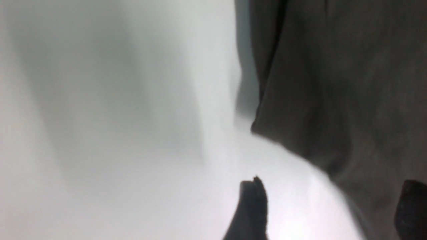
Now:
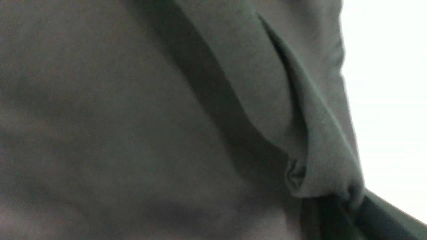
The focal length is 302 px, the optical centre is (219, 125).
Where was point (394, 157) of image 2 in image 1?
out of view
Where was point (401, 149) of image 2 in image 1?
out of view
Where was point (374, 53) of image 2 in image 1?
out of view
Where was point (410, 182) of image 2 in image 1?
out of view
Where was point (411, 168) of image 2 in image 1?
out of view
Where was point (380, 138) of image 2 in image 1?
out of view
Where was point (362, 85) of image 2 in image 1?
out of view
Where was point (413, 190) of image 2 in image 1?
out of view
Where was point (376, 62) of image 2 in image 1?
out of view
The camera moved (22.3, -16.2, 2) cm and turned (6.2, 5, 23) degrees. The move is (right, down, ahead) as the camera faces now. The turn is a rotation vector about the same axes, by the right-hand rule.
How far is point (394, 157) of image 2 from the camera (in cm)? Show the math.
Match in image 1: out of view, so can't triangulate
Depth ≈ 27.9 cm
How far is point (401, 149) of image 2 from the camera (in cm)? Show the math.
Match in image 1: out of view, so can't triangulate
Depth ≈ 28.2 cm
